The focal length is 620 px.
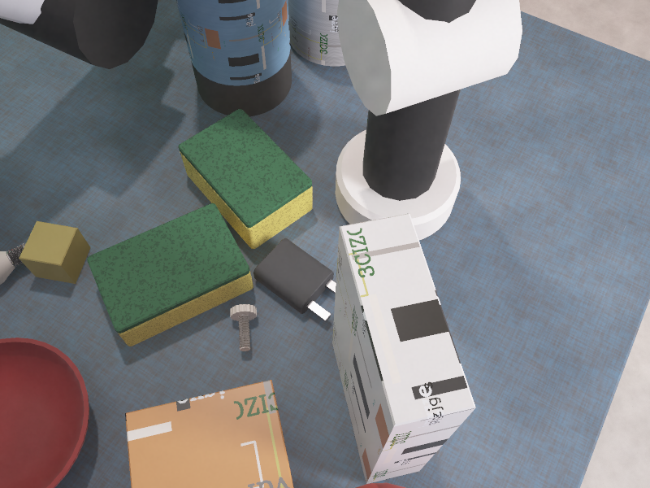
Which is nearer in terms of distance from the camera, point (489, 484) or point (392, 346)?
point (392, 346)

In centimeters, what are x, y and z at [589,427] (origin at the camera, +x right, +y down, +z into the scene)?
(18.2, 12.6, 42.7)

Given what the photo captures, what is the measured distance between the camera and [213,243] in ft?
1.493

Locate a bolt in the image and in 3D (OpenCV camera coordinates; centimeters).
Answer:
[244,320], at (-5.9, 5.5, 44.8)

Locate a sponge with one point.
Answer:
(247, 177)

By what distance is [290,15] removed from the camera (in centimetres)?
55.8

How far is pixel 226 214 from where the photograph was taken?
0.490 m

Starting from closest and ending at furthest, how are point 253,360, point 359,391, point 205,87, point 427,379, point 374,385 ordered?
point 427,379
point 374,385
point 359,391
point 253,360
point 205,87

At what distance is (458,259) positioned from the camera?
48.9cm

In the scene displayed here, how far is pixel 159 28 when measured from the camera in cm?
60.9

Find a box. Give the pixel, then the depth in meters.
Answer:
(394,350), 0.274 meters

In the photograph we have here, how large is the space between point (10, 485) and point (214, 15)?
35.1 cm

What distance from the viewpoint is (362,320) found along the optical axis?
288 millimetres

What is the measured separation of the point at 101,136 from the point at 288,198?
19.4 cm

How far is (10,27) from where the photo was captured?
0.451 metres

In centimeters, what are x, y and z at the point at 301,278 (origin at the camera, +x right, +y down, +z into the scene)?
(-1.7, 2.6, 45.9)

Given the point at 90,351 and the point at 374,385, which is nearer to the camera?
the point at 374,385

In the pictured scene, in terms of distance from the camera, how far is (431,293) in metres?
0.288

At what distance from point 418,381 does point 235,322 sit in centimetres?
22.1

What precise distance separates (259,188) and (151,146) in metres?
0.129

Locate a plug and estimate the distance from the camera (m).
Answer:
(296,277), 0.460 m
